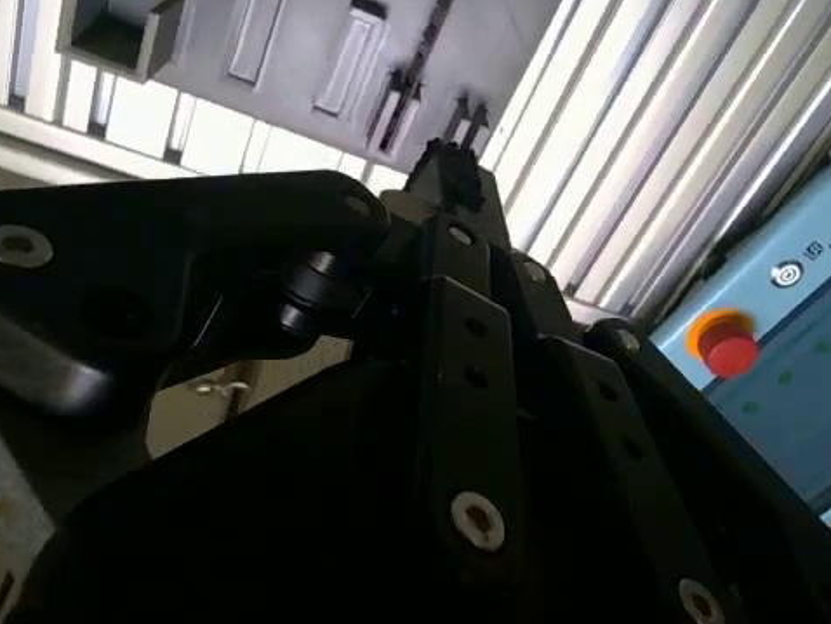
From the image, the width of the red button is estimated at 2.7 cm.
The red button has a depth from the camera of 36.1 cm.
